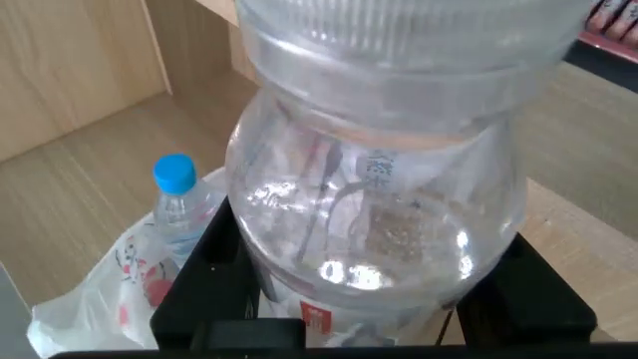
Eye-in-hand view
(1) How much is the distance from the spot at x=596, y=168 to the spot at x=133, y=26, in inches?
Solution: They're about 22.7 in apart.
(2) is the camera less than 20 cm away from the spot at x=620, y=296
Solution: no
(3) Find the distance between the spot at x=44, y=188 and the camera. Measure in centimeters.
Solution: The camera is 45.4 cm from the spot at x=44, y=188.
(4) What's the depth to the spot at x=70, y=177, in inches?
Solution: It's 18.4 in away.
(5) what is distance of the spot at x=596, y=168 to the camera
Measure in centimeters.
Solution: Around 22.3 cm.
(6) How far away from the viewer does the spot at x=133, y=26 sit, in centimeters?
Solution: I'd estimate 47.8 cm.
